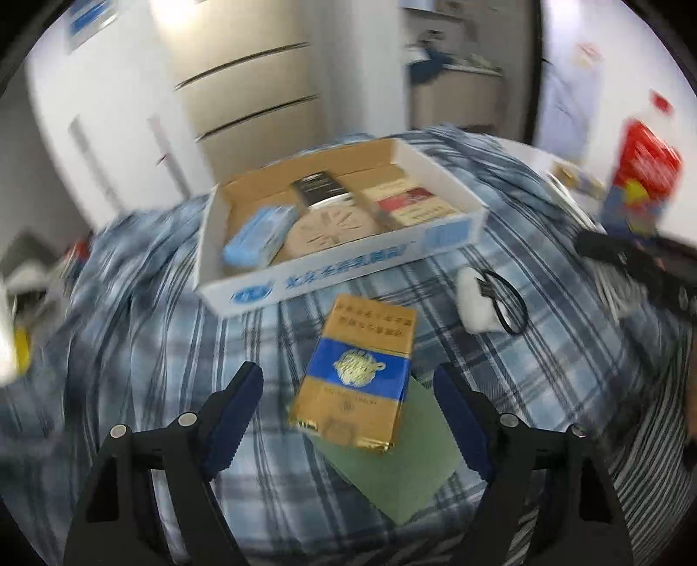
Down or up: in the picture, where is the small gold-blue pack compared with the round tan disc?
=> down
Which side of the image would the cardboard box seen at column 361, row 166 move toward on its way to the blue checked cloth seen at column 139, row 352, the left or the right?
=> left
With fingers that open to 11 centimeters, is the small gold-blue pack narrow enough for the gripper to close around it?
=> Yes.
depth check: moving the blue checked cloth seen at column 139, row 352 to the cardboard box seen at column 361, row 166, does it go closer to the camera or farther from it?
=> farther
For moving the blue checked cloth seen at column 139, row 352 to the round tan disc, state the direction in the image: up or down.
=> up
Judging by the image, which way, down or up, should the small gold-blue pack go to reach the cardboard box seen at column 361, row 166?
=> up
